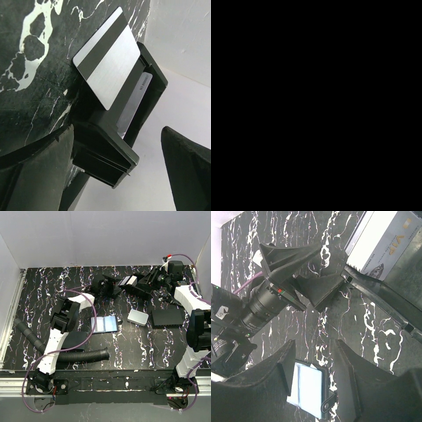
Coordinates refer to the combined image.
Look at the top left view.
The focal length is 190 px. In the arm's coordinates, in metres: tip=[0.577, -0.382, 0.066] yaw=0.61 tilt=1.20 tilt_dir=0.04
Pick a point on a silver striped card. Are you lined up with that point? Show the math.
Silver striped card: pixel (110, 66)
Where the gripper would land if lowered straight down: (94, 119)
Offset right in the image ≈ 0.047 m
Offset up in the image ≈ -0.006 m (measured parallel to the ground, though from here the point appears above the landing spot)
Image right, in the arm's axes = (cos(yaw), sin(yaw)) = (cos(0.61), sin(0.61)) = (0.820, 0.573)
Image up, in the arm's axes = (-sin(yaw), cos(yaw)) = (-0.573, 0.820)
Move = offset right × image right + offset up × image up = 0.047 × (0.820, 0.573) + (-0.006) × (-0.573, 0.820) = (0.042, 0.022) m
Target = tip + move = (0.577, -0.382) + (0.042, 0.022) = (0.619, -0.360) m
Length of the move = √(0.042² + 0.022²) = 0.047 m
Lined up (within 0.02 m)? 0.047 ≥ 0.02, so no
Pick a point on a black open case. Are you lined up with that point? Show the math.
Black open case: pixel (105, 151)
Where the gripper would land if lowered straight down: (94, 119)
Offset right in the image ≈ -0.022 m (measured parallel to the ground, though from here the point appears right of the landing spot)
Offset up in the image ≈ -0.042 m
Image right, in the arm's axes = (cos(yaw), sin(yaw)) = (cos(0.61), sin(0.61)) = (0.820, 0.573)
Image up, in the arm's axes = (-sin(yaw), cos(yaw)) = (-0.573, 0.820)
Move = offset right × image right + offset up × image up = -0.022 × (0.820, 0.573) + (-0.042) × (-0.573, 0.820) = (0.006, -0.047) m
Target = tip + move = (0.577, -0.382) + (0.006, -0.047) = (0.583, -0.429) m
Length of the move = √(0.006² + (-0.047)²) = 0.047 m
Lined up (within 0.02 m)? 0.047 ≥ 0.02, so no
